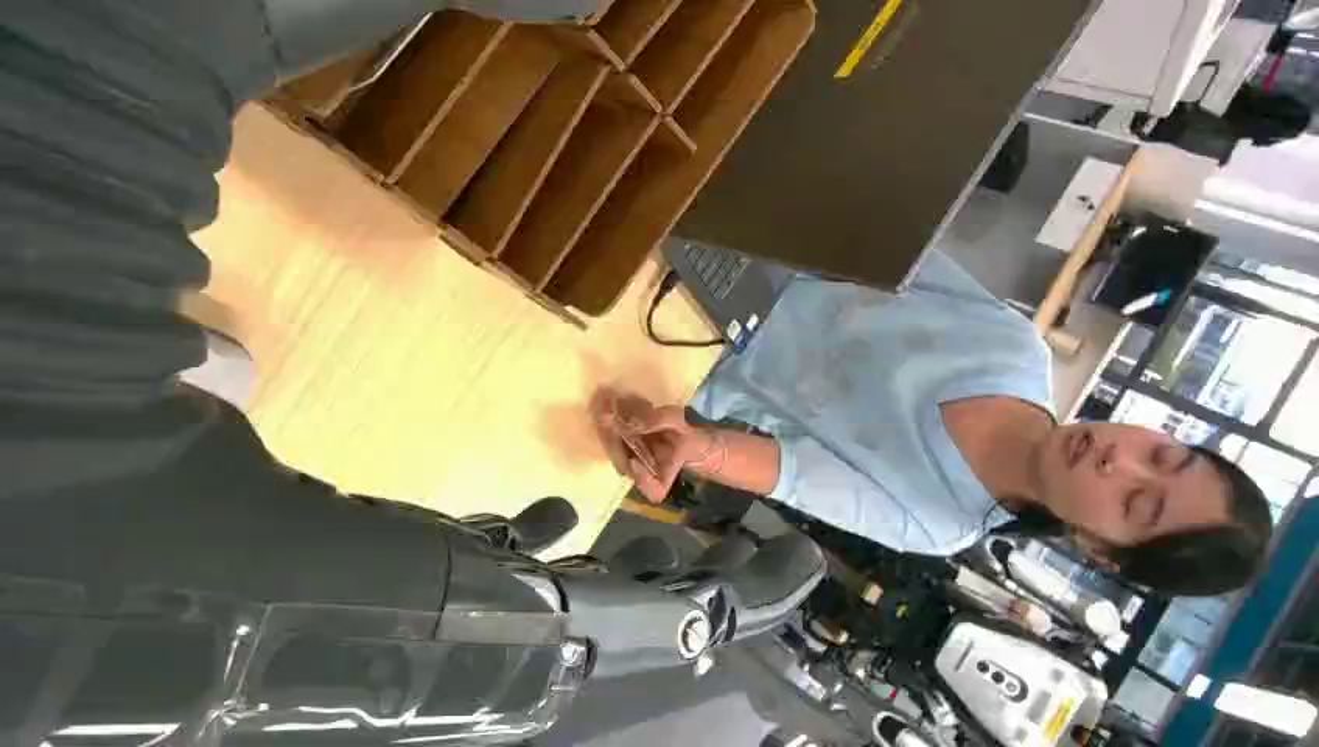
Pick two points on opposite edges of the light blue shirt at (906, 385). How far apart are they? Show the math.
Actual size ~ 40.4 cm
Endpoints: (807, 513), (982, 288)
Size in pixels = sqrt((982 - 807)**2 + (513 - 288)**2) = 285 px
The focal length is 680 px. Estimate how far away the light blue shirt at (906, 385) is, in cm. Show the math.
Depth = focal length * actual size / size in pixels = 680 * 40.4 / 285 = 96.4 cm
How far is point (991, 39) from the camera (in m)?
0.37
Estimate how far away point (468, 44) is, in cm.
28.9
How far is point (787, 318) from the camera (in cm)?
102.1
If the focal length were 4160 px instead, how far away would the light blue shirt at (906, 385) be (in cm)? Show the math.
Depth = focal length * actual size / size in pixels = 4160 * 40.4 / 285 = 589.7 cm
